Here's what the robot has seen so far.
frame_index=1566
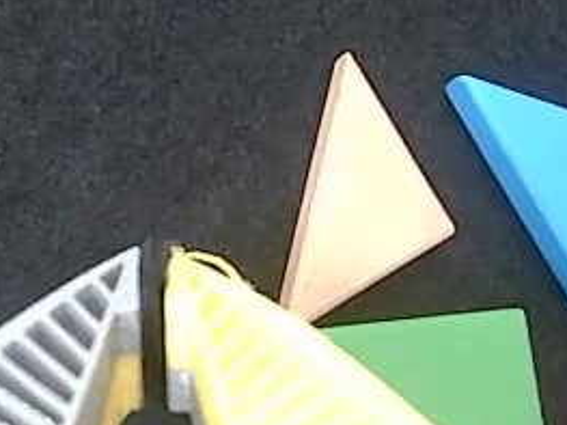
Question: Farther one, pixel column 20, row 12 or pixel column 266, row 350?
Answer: Farther: pixel column 20, row 12

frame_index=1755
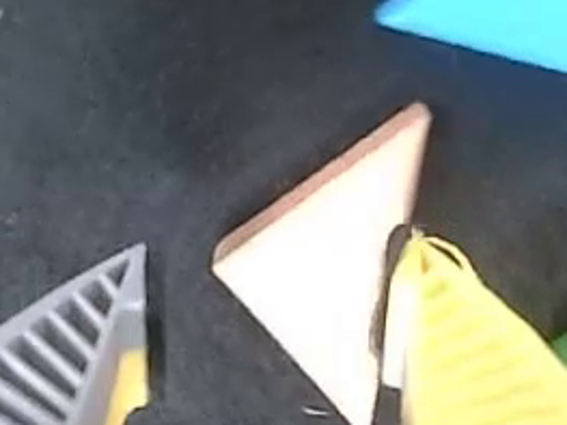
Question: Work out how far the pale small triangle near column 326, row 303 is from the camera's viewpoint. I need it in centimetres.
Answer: It's about 13.6 cm away.

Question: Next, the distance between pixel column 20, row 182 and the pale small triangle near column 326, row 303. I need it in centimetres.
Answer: Around 4.5 cm, point to point.

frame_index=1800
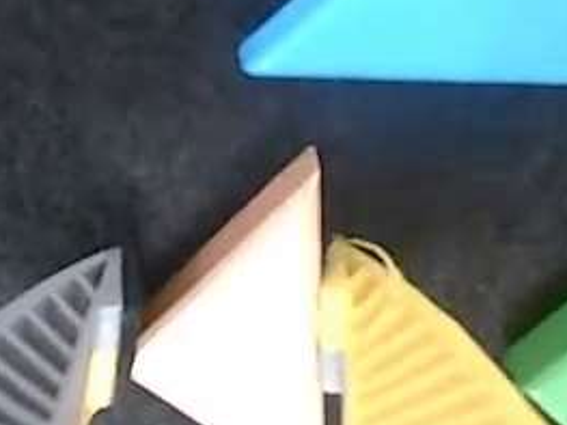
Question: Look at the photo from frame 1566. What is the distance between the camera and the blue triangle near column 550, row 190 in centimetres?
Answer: Maybe 16.7 cm.

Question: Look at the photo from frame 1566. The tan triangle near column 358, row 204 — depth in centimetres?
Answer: Looks like 15.9 cm.

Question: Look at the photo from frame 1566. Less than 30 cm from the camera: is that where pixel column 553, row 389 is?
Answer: Yes.

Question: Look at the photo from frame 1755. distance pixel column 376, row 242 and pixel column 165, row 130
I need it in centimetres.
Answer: Estimated: 3.2 cm.

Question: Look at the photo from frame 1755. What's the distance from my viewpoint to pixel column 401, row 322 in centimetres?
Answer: The depth is 11.7 cm.

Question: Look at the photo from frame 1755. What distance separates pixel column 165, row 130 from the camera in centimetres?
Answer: The camera is 12.8 cm from pixel column 165, row 130.

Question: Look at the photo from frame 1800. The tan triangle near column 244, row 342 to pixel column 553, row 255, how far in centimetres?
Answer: ~4.2 cm

